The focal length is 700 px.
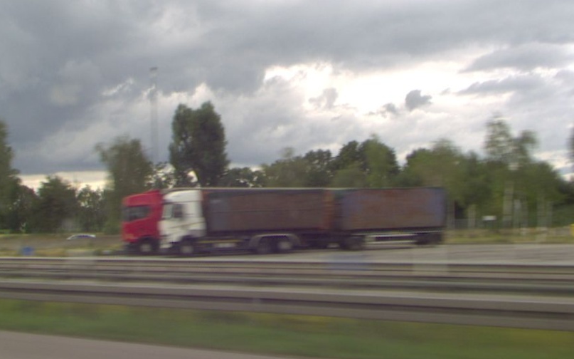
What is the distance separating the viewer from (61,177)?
7611 cm

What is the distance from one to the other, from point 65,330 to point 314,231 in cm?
3295

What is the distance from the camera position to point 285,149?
64.0 meters

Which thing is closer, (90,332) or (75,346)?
(75,346)

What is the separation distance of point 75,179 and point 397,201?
45535 millimetres

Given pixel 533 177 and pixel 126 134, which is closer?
pixel 126 134

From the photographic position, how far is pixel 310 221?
42.7 m

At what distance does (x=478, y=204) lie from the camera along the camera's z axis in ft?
228

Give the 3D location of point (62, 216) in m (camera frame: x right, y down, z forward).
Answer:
(-24.96, 3.90, 75.63)

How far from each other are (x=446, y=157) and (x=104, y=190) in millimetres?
27755

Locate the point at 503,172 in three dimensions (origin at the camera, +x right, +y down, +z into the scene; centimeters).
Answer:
(1619, -45, 5402)

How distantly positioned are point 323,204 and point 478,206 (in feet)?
100

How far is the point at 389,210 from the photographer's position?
4392 centimetres

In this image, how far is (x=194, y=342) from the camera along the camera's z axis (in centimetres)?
973

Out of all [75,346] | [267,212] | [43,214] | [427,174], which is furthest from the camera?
[43,214]

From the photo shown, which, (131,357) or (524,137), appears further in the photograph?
(524,137)

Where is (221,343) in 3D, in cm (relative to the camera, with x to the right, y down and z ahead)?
(-92, 220, 956)

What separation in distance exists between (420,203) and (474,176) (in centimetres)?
2570

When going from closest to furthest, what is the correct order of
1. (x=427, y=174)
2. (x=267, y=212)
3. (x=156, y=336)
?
1. (x=156, y=336)
2. (x=267, y=212)
3. (x=427, y=174)

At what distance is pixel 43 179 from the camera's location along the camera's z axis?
77.2 m

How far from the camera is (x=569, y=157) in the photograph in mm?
54039

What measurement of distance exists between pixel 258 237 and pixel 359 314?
3338cm

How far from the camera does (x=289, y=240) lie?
42.3 metres
